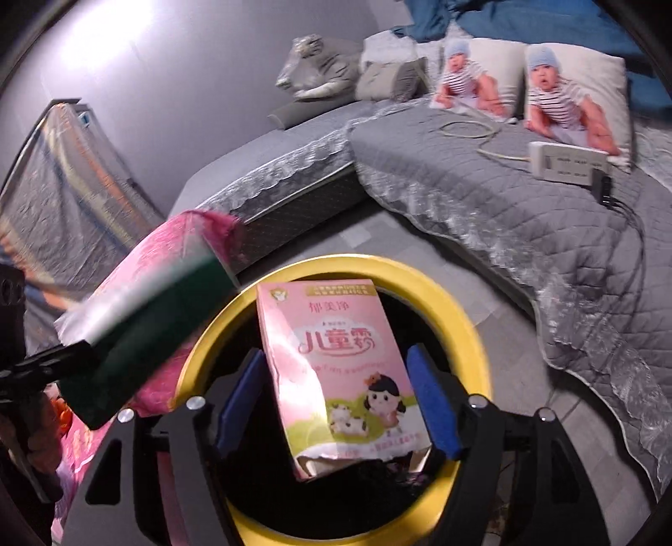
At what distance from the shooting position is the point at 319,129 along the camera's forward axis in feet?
3.604

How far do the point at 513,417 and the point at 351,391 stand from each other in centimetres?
6.6

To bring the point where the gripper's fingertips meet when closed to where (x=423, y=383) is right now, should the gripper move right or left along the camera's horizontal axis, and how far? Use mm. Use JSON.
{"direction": "right", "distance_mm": 33}

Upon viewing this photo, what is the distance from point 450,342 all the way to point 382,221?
106.3 centimetres

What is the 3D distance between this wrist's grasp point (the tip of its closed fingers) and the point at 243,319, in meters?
0.172

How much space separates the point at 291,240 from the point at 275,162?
1.474ft

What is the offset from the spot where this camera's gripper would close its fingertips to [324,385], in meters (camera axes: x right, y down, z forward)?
(-0.006, 0.005, -0.027)

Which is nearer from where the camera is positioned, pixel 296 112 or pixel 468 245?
pixel 468 245

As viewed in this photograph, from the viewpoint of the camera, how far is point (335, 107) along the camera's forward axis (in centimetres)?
142.9

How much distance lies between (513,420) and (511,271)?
543 mm

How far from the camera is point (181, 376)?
0.229 m

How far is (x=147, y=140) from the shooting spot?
4.216ft

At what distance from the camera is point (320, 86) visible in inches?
53.78

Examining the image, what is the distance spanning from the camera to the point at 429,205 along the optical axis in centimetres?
68.7

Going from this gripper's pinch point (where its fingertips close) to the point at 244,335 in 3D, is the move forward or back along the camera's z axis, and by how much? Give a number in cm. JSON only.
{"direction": "forward", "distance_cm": 14.0}

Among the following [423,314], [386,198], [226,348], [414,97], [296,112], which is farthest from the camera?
[296,112]

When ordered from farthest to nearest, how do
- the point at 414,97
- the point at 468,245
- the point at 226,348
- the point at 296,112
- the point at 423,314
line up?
the point at 296,112, the point at 414,97, the point at 468,245, the point at 226,348, the point at 423,314

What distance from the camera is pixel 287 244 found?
131.3cm

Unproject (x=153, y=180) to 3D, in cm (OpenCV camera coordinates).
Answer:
(-139.8, -80.0, 149.2)

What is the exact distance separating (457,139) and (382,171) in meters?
0.307

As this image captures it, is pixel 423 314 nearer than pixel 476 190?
Yes

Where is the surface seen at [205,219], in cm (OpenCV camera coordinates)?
(-35.0, -17.7, 61.7)

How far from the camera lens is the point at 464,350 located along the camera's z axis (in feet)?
0.525

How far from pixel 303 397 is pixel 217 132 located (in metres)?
2.019

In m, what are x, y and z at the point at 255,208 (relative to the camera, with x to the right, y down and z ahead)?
(-0.333, -0.319, 1.012)

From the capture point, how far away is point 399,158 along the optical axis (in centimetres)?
70.0

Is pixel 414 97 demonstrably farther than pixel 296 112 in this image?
No
